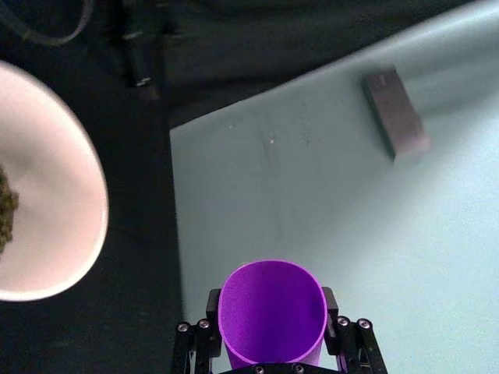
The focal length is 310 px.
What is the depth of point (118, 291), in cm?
34.1
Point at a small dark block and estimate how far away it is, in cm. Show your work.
Location: (394, 113)
Opposite edges: (377, 121), (412, 106)
Apparent size = sqrt((412 - 377)^2 + (121 - 106)^2) = 38 px
True size: about 9.4 cm
Distance from the camera = focal length * true size / apparent size = 310 * 9.4 / 38 = 76.7 cm
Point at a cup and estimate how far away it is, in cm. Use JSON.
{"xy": [271, 313], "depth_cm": 16.9}
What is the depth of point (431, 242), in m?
0.690
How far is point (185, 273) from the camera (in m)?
0.808
